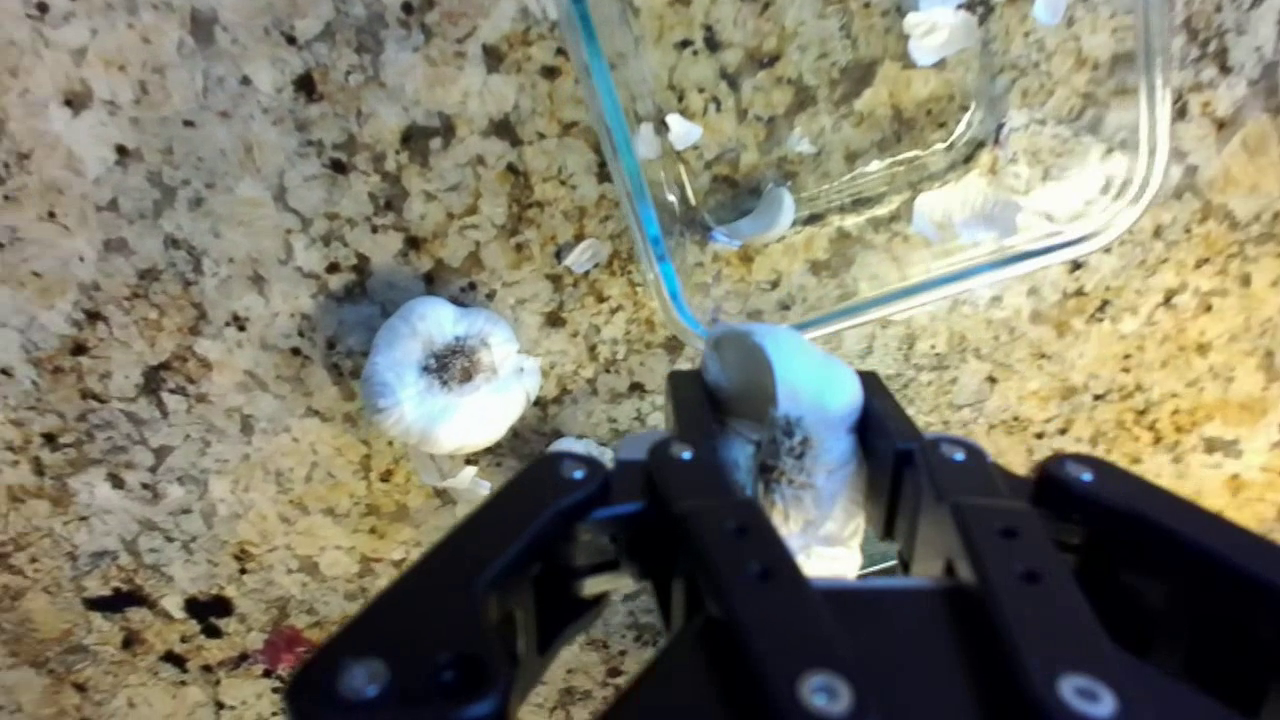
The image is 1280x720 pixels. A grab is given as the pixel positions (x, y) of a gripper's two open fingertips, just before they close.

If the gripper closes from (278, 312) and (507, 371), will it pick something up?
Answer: No

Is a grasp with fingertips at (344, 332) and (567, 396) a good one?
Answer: Yes

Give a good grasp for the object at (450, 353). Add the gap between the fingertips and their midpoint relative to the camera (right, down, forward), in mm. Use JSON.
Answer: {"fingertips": [[357, 336], [548, 409]], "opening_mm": 78, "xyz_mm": [-74, 5, 288]}

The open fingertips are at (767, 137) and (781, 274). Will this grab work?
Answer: Yes

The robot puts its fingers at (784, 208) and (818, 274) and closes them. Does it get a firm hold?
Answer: No

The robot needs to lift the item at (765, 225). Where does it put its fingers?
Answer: [[727, 183], [784, 252]]

